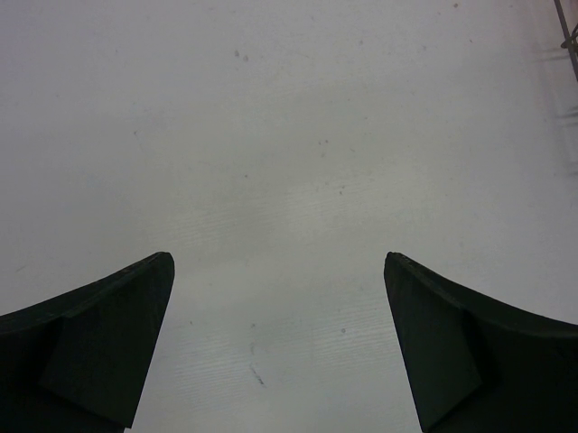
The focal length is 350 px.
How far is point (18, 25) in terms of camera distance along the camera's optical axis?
0.363 metres

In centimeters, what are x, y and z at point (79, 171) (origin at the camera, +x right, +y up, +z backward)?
(-21.3, 5.0, -35.3)

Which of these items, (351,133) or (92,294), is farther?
(351,133)

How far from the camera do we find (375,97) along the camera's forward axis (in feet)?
1.279

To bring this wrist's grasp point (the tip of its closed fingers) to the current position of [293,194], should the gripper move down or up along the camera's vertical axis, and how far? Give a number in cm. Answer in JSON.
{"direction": "up", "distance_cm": 4.4}

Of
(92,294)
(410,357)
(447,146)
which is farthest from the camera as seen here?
(447,146)

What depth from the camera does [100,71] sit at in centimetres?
36.5

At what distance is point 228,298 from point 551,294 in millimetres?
350

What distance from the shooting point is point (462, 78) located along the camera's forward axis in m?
0.402

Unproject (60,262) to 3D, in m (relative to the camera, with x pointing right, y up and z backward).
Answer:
(-0.226, -0.041, -0.342)

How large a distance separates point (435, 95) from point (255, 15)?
221 millimetres

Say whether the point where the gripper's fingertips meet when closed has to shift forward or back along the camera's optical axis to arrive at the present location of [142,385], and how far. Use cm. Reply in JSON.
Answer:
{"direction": "back", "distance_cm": 2.9}

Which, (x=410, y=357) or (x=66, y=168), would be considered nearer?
(x=410, y=357)

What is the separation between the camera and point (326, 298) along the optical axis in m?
0.361

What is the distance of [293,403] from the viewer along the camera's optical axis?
1.142 ft

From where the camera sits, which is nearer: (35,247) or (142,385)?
(142,385)

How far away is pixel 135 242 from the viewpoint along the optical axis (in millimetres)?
351

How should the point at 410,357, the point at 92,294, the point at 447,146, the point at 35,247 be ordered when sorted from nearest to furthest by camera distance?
1. the point at 92,294
2. the point at 410,357
3. the point at 35,247
4. the point at 447,146

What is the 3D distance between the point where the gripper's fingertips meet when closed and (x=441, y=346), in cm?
7.4

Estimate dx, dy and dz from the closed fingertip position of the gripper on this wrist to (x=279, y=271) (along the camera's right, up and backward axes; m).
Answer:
(-0.006, -0.035, -0.210)

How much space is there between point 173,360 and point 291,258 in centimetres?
15.2

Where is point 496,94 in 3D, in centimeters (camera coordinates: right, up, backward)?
(23.7, 14.7, -40.4)

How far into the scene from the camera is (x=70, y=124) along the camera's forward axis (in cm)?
35.7

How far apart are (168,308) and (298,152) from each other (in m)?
0.207

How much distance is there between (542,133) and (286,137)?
0.297 meters

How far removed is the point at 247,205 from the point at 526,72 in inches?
14.24

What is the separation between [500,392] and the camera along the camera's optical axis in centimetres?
6.9
